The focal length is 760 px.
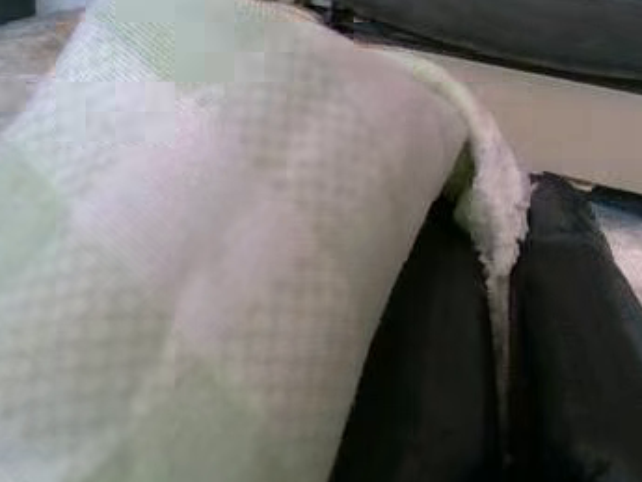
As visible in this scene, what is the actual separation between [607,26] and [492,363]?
444mm

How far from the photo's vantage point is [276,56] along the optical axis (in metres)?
0.07

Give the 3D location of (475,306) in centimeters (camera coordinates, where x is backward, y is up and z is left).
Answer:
(-6.6, -0.6, -1.4)

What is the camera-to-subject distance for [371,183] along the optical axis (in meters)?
0.07

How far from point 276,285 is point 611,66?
0.46m

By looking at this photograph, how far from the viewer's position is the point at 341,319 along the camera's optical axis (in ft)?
0.20

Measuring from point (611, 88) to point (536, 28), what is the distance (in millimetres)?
63

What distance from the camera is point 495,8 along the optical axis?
474 mm

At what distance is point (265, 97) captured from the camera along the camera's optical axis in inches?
2.51

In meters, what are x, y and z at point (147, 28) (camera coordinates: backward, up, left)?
(-0.069, 0.019, 0.016)

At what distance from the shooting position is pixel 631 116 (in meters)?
0.47

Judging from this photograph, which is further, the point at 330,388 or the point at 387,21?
the point at 387,21

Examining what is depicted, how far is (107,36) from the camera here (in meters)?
0.07

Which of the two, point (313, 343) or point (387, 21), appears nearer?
point (313, 343)

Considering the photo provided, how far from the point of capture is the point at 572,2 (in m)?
0.45

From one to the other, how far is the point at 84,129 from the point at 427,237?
3.2cm

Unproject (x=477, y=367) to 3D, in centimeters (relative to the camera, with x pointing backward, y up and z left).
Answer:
(-6.2, -1.0, -1.3)

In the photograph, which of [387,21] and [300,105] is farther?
[387,21]

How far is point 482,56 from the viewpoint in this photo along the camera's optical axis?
1.645ft

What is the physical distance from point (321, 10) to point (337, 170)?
0.49 meters
